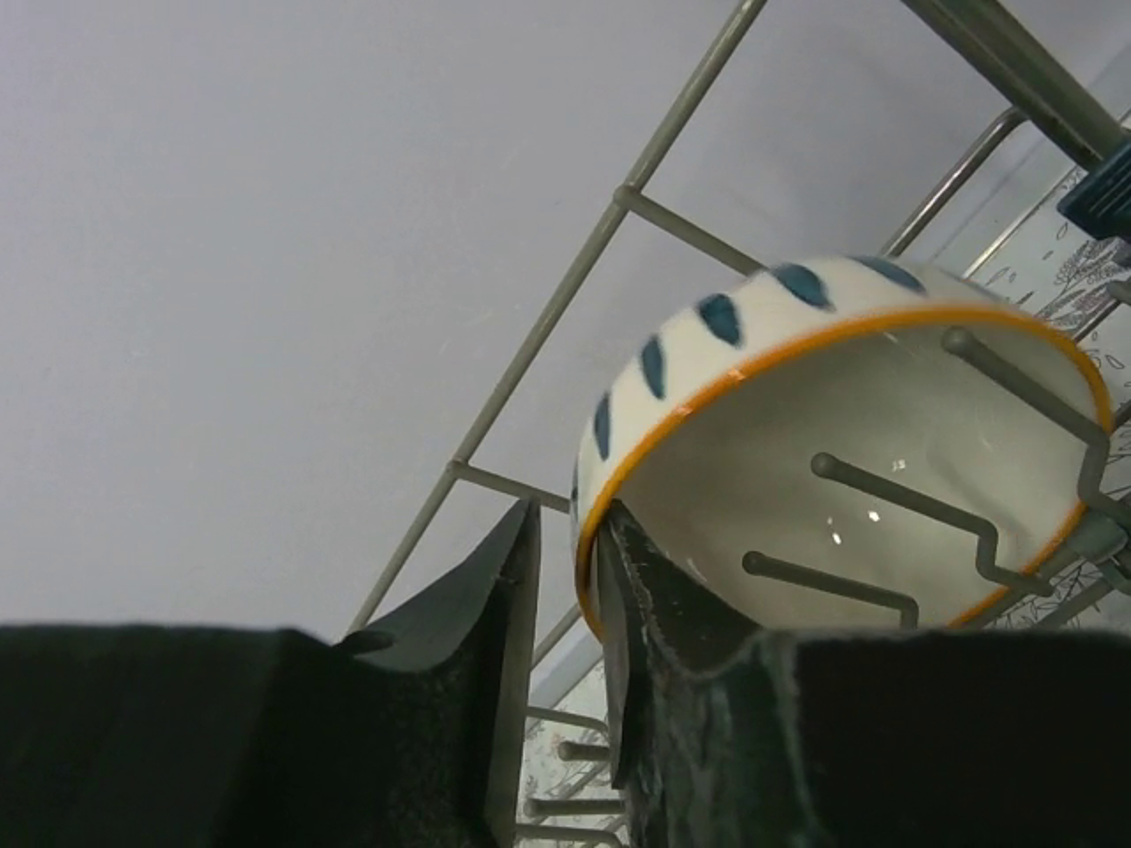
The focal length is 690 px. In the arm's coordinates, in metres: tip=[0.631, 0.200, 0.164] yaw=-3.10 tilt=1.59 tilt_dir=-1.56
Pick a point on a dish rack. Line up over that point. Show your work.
Dish rack: pixel (1050, 101)
Spot straight below the gripper: (776, 590)
Gap right in the image ~ 0.106 m
Gap up in the image ~ 0.034 m
Image right, in the arm's axes = (cos(yaw), sin(yaw)) = (cos(-3.10), sin(-3.10)) = (-0.999, -0.042)
Image up, in the arm's axes = (-sin(yaw), cos(yaw)) = (0.042, -0.999)
Move = gap right * image right + gap up * image up = 0.106 * (-0.999, -0.042) + 0.034 * (0.042, -0.999) = (-0.104, -0.038) m
New position = tip + move = (0.631, 0.200) + (-0.104, -0.038) = (0.527, 0.162) m
Length of the move = sqrt((-0.104)**2 + (-0.038)**2) = 0.111 m
Already lined up (within 0.02 m)? 0.111 >= 0.02, so no
